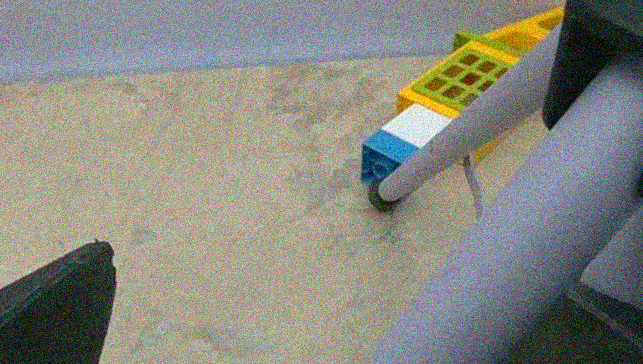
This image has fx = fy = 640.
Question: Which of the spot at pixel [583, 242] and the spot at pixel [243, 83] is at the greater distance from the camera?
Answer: The spot at pixel [243, 83], I'd say.

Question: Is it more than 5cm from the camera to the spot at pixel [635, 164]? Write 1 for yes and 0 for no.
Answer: 1

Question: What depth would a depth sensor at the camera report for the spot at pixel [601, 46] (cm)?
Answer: The camera is 10cm from the spot at pixel [601, 46].

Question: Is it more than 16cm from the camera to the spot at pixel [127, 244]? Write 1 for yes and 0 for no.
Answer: 1

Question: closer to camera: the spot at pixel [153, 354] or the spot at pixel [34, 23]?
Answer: The spot at pixel [153, 354], I think.

